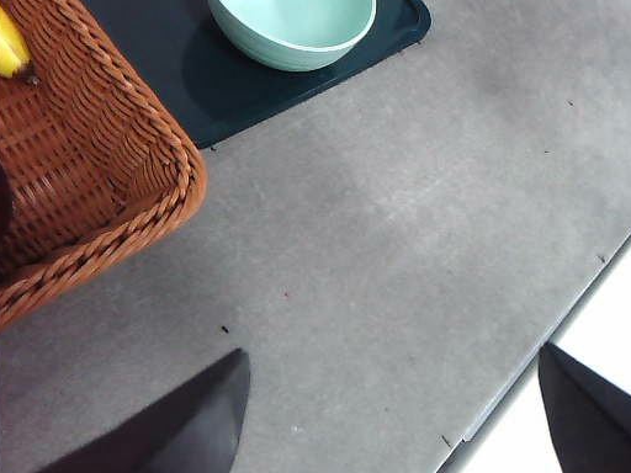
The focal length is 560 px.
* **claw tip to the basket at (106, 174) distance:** 28 centimetres.
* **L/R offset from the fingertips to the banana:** Left 21 centimetres.
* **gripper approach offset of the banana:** 22 centimetres.
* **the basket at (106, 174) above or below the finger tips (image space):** Above.
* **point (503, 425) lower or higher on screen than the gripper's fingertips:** Lower.
